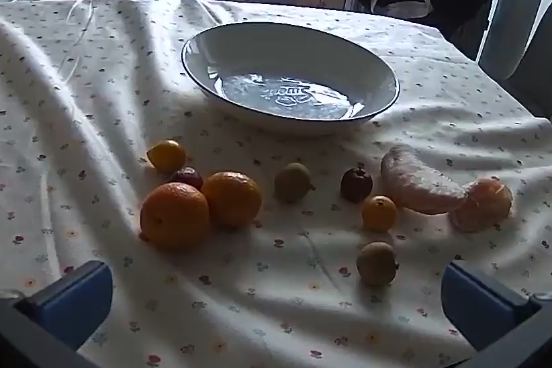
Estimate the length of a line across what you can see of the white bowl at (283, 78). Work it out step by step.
True size ≈ 20.4 cm
Opposite edges: (182, 57), (396, 100)
Size in pixels = √((396 - 182)² + (100 - 57)²) = 218 px
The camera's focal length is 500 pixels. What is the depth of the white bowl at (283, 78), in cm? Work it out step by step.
Distance from the camera = focal length × true size / size in pixels = 500 × 20.4 / 218 = 46.8 cm
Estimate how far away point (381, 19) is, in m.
0.762
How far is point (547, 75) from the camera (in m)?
1.308
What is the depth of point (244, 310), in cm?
27.9
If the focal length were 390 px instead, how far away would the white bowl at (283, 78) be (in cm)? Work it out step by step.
Distance from the camera = focal length × true size / size in pixels = 390 × 20.4 / 218 = 36.5 cm
